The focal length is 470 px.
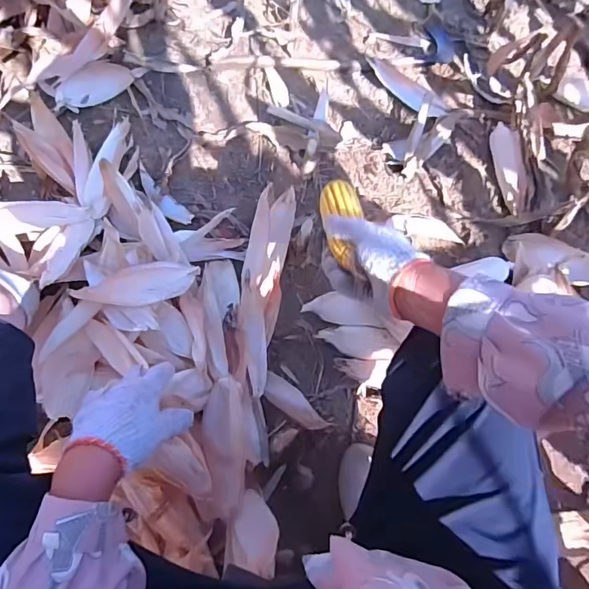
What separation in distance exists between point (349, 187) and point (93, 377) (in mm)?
509

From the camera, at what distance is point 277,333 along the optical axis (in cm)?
89.0

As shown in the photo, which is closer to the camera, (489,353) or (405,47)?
(489,353)

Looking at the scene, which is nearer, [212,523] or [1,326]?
[1,326]

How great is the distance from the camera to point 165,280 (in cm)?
73.7

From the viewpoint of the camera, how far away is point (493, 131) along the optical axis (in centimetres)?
107.6

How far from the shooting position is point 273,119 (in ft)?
3.37

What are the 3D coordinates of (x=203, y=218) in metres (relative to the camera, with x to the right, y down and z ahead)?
(-0.190, -0.157, 0.926)

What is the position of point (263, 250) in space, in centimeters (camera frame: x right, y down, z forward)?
(-6.4, -8.6, 86.6)

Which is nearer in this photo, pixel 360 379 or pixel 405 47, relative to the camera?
pixel 360 379

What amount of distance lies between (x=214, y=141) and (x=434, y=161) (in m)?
0.48

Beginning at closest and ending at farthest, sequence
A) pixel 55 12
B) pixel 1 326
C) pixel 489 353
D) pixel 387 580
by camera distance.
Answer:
1. pixel 387 580
2. pixel 489 353
3. pixel 1 326
4. pixel 55 12

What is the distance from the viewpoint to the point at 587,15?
1.34 m

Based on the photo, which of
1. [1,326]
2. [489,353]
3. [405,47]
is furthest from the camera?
[405,47]

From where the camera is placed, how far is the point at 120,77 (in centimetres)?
97.0

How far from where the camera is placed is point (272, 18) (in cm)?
112.9

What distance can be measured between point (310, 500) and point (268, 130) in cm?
72.2

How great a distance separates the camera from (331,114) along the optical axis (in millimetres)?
1049

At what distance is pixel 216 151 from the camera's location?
998 millimetres

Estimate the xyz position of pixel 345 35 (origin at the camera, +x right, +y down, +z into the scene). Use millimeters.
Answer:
(122, -663, 1166)

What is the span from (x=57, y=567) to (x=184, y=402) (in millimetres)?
341

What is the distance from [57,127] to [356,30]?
0.79 meters

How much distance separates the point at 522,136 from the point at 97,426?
1010 millimetres
